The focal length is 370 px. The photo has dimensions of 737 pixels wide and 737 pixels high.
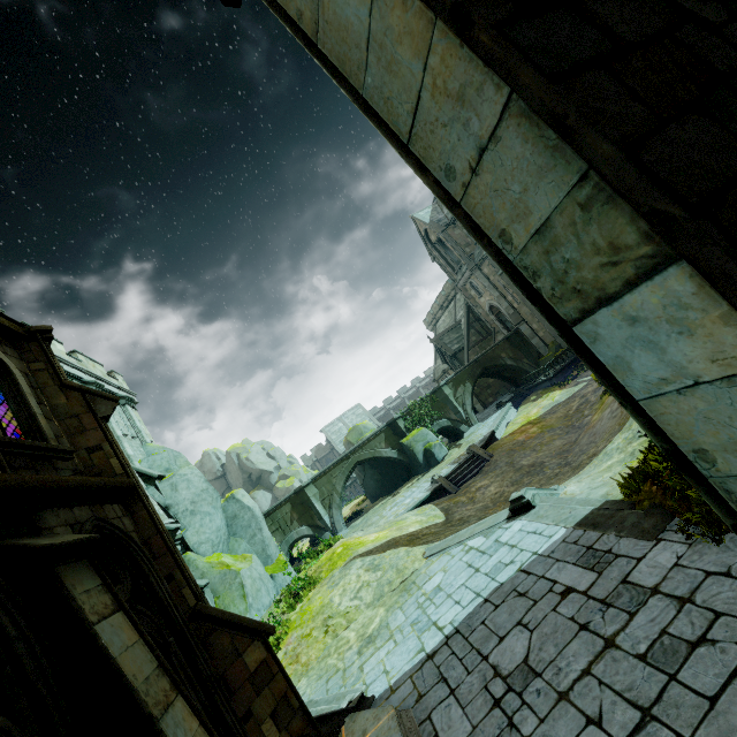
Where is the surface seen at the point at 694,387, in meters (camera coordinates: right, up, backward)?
(1.70, -0.10, -1.92)

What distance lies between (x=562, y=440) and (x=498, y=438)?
728 centimetres

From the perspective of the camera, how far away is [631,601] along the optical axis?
5.06 metres

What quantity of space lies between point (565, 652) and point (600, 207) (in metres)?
5.89

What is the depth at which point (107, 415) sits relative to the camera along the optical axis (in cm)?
694

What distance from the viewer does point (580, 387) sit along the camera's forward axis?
25.7 m

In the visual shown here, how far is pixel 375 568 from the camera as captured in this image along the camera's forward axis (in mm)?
13008

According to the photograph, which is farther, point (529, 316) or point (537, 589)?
point (529, 316)

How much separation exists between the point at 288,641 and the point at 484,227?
45.8 ft

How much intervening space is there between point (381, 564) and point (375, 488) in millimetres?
19982

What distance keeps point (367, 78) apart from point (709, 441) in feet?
10.4

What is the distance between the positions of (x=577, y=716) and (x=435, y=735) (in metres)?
2.20

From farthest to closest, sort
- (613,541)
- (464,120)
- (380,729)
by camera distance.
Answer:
(613,541) > (380,729) > (464,120)

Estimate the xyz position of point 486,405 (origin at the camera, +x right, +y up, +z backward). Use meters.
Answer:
(13.29, -4.21, -41.50)

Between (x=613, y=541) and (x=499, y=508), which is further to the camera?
(x=499, y=508)

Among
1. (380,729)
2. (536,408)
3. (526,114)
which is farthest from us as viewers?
(536,408)

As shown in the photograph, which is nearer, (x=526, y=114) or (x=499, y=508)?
(x=526, y=114)

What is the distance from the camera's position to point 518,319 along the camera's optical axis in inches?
1395

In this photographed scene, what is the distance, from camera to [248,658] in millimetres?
6078

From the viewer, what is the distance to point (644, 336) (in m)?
2.00

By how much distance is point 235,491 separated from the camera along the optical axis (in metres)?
19.6

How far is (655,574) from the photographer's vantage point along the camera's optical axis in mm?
5211

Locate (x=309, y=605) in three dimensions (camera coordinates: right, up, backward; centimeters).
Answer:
(-213, -850, -1324)
